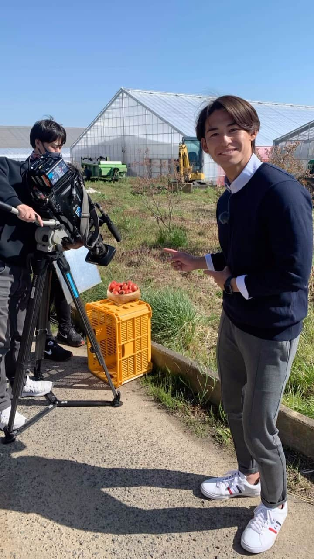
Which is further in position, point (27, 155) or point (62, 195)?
point (27, 155)

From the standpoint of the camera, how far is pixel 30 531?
2.01 metres

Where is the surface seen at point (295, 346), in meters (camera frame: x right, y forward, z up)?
(0.58, 1.67, -0.28)

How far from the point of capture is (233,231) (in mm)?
1639

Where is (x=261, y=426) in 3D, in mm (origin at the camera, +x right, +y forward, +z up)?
(451, 1710, -633)

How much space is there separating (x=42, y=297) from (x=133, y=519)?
58.1 inches

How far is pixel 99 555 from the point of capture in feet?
6.14

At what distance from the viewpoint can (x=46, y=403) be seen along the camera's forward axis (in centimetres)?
310

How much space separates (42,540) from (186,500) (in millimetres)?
759

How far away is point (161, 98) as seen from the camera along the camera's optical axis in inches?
1138

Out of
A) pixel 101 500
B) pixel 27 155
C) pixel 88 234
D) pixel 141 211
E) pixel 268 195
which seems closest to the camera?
pixel 268 195

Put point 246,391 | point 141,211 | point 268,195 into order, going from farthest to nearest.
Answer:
point 141,211 → point 246,391 → point 268,195

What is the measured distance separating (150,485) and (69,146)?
38.6 m

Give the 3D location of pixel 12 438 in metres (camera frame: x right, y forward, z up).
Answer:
(-0.95, 2.61, -1.04)

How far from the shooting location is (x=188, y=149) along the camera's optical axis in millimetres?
22984

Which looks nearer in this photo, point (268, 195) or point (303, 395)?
point (268, 195)

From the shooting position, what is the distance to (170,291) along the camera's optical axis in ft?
14.6

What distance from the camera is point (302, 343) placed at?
339cm

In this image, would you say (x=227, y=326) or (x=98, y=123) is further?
(x=98, y=123)

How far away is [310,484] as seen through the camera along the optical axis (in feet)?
7.27

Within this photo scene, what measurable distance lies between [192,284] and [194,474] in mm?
3141

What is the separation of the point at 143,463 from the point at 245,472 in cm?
64

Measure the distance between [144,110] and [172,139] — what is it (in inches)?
138
